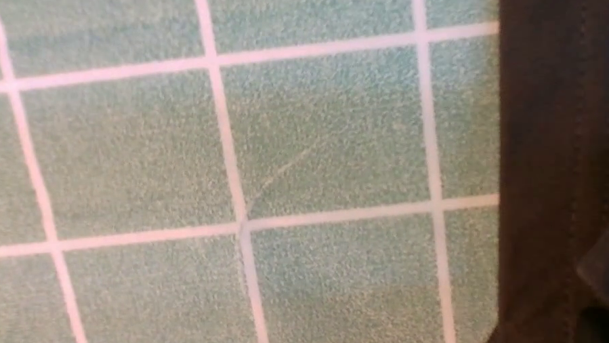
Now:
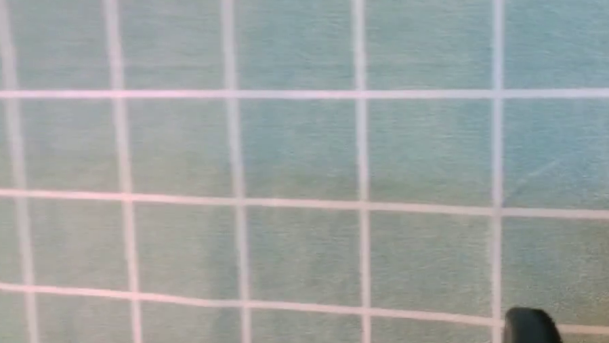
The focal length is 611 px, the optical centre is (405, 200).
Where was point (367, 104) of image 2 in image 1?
[25, 100]
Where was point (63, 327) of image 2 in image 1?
out of view
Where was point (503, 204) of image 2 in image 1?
[249, 216]
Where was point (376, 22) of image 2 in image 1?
out of view
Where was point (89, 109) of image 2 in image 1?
out of view
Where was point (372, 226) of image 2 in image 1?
[74, 269]
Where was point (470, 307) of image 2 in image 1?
out of view
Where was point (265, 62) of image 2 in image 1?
out of view
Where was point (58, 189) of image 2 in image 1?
out of view
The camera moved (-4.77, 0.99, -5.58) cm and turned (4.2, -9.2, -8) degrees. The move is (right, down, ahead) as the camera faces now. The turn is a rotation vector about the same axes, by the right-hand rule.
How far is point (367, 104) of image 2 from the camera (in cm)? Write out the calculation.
Same point in image 1: (25, 100)
Lens distortion: small
With the camera's turn undone = (25, 100) rotated by (-4.2, 9.2, 8) degrees = (165, 111)
Parallax in x = 165 - 367 = -202 px
Pixels from centre = 165 - 405 = -240 px
Depth = (focal length * move right - pixels from centre * move ahead) / parallax = (611 * (-4.77) - (-240) * (-5.58)) / (-202) = (-2914.47 - 1339.2) / (-202) = -4253.67 / (-202) = 21.1 cm
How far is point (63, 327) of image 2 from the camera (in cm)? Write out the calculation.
Same point in image 1: out of view, so can't triangulate
Estimated depth: about 25.4 cm
